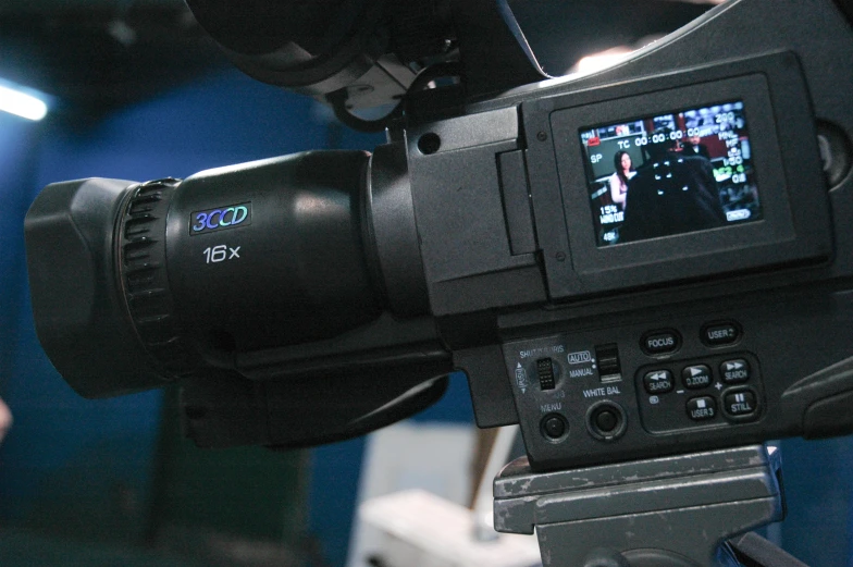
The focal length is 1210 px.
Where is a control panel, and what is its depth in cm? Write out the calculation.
Location: (634, 389)
Opposite edges: (515, 399), (761, 376)
Size in the image = √((761 - 515)² + (399 - 376)²) = 247 px
Actual size ≈ 7.3 cm
Distance = focal length × actual size / size in the image = 1210 × 7.3 / 247 = 35.8 cm
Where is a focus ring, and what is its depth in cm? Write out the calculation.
Location: (151, 276)
Opposite edges: (138, 185), (164, 372)
Size in the image = √((164 - 138)² + (372 - 185)²) = 189 px
Actual size ≈ 6.4 cm
Distance = focal length × actual size / size in the image = 1210 × 6.4 / 189 = 41.0 cm
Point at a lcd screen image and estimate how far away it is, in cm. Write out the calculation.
Location: (671, 173)
Opposite edges: (589, 190), (752, 160)
Size in the image = √((752 - 589)² + (190 - 160)²) = 166 px
Actual size ≈ 4.8 cm
Distance = focal length × actual size / size in the image = 1210 × 4.8 / 166 = 35.0 cm
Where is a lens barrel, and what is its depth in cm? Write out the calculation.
Location: (218, 263)
Opposite edges: (35, 299), (413, 227)
Size in the image = √((413 - 35)² + (299 - 227)²) = 385 px
Actual size ≈ 12.8 cm
Distance = focal length × actual size / size in the image = 1210 × 12.8 / 385 = 40.2 cm
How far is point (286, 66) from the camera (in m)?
0.387
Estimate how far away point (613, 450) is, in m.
0.356
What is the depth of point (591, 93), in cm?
35.7
